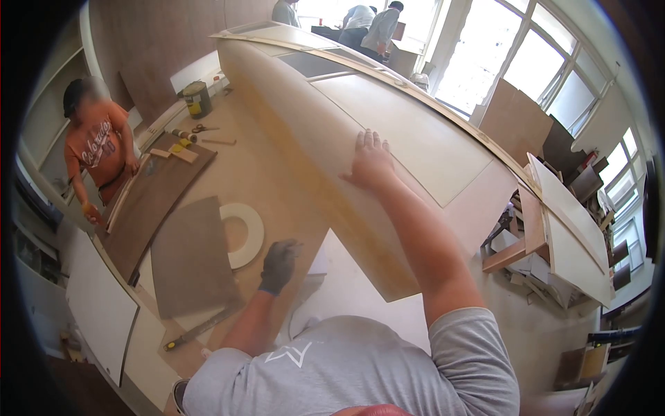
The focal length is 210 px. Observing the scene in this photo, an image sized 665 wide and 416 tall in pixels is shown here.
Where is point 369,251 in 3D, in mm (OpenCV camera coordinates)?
(100, 128, 640)

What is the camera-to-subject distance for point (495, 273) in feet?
4.669

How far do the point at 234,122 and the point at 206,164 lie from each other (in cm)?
28.2

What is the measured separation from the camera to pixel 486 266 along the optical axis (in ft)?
4.833

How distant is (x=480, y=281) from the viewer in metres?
1.345

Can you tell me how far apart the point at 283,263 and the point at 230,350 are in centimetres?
28.6

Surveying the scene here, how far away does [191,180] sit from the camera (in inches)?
31.82

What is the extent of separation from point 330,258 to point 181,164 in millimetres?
1093

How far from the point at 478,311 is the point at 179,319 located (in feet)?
2.824

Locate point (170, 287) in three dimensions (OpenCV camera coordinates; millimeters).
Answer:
(-616, 287, 564)

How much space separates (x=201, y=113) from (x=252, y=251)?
103.7 cm

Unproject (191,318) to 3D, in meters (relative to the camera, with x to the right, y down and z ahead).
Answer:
(-0.518, 0.384, 0.550)

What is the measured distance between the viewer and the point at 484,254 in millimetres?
1601

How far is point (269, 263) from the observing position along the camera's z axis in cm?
53.4

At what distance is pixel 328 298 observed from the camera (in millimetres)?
1169

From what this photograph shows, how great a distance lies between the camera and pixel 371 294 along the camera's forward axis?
1.084m

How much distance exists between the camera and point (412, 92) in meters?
0.658

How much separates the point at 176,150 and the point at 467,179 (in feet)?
4.382
